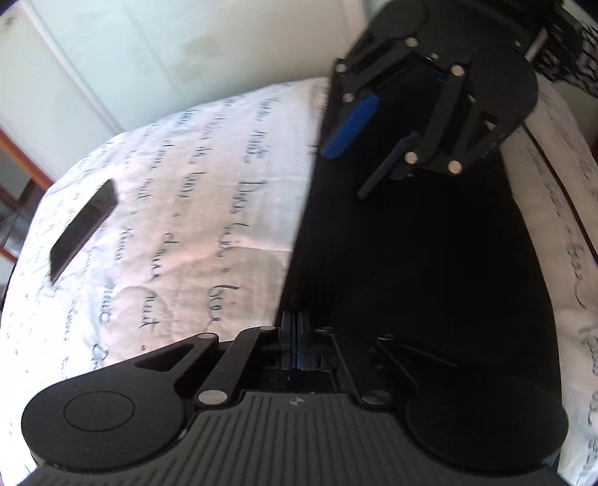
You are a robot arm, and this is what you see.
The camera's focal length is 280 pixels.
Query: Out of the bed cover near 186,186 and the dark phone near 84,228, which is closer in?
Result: The bed cover.
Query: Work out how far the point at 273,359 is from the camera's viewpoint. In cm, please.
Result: Approximately 10.0 cm.
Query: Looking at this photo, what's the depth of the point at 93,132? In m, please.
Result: Approximately 0.715 m.
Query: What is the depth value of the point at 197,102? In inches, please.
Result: Approximately 24.4 in.
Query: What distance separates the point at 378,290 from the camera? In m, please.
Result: Approximately 0.152 m.
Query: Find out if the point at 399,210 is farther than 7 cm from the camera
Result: Yes.
